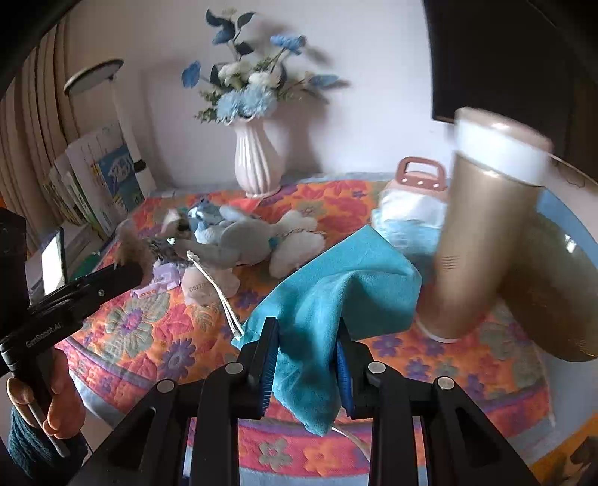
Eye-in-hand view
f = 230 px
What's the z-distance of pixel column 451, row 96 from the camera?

0.260 metres

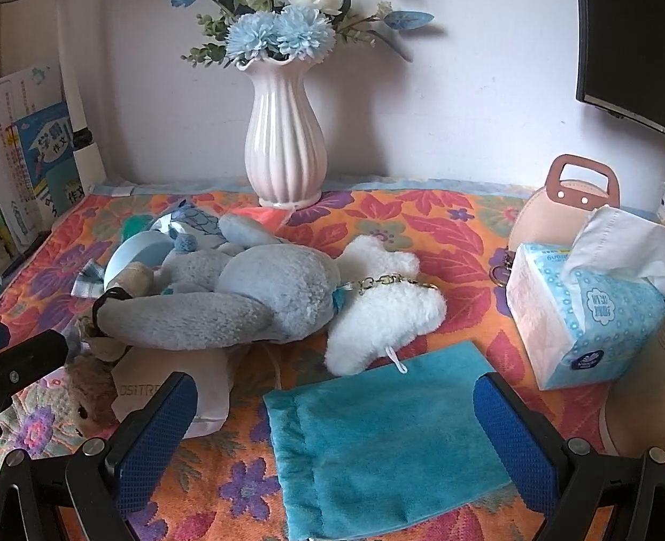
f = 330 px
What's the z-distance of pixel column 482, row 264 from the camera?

0.265 metres

